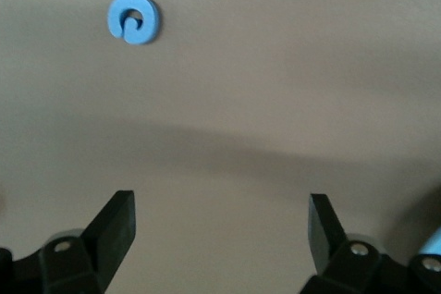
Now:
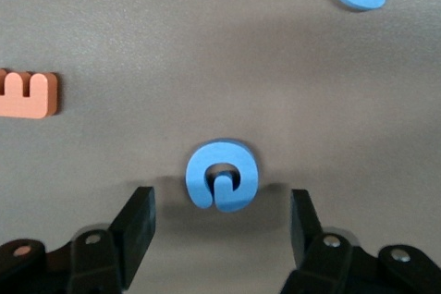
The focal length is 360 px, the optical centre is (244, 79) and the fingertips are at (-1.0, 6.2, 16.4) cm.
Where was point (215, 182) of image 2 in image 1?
[126, 21]
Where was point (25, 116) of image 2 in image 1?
out of view
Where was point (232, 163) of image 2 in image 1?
[140, 11]
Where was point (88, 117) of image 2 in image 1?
out of view
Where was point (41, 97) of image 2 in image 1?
out of view
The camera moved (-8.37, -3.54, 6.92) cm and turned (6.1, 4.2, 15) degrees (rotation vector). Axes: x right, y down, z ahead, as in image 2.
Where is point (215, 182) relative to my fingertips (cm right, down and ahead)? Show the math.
Same point in image 1: (126, 21)
Lens distortion: small
Corrected for the turn = (126, 21) rotated by (-6.1, -4.2, -15) degrees = (91, 95)
Disparity in x = 91 − 215 = -124 px
Pixels from centre = 91 − 244 = -153 px
Depth = (focal length × move right − pixels from centre × move ahead) ÷ disparity = (360 × (-8.37) − (-153) × 6.92) ÷ (-124) = (-3013.2 − (-1058.76)) ÷ (-124) = -1954.44 ÷ (-124) = 15.8 cm
Right of the camera = (x − centre x) × depth ÷ focal length = (215 − 244) × 15.8 ÷ 360 = -1.3 cm
Down from the camera = (y − centre y) × depth ÷ focal length = (182 − 79) × 15.8 ÷ 360 = 4.5 cm
From the fingertips = (right, down, depth) − fingertips = (-1.3, 4.5, 15.8) − (-1.0, 6.2, 16.4) = (-0.3, -1.7, -0.6) cm
Would closing now pinch that exact spot? maybe
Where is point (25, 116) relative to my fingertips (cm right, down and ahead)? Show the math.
Same point in image 1: out of view, so can't triangulate
Depth ≈ 15.6 cm
Right of the camera = (x − centre x) × depth ÷ focal length = (25 − 244) × 15.6 ÷ 360 = -9.5 cm
Down from the camera = (y − centre y) × depth ÷ focal length = (116 − 79) × 15.6 ÷ 360 = 1.6 cm
From the fingertips = (right, down, depth) − fingertips = (-9.5, 1.6, 15.6) − (-1.0, 6.2, 16.4) = (-8.5, -4.6, -0.8) cm
Would closing now pinch that exact spot? no
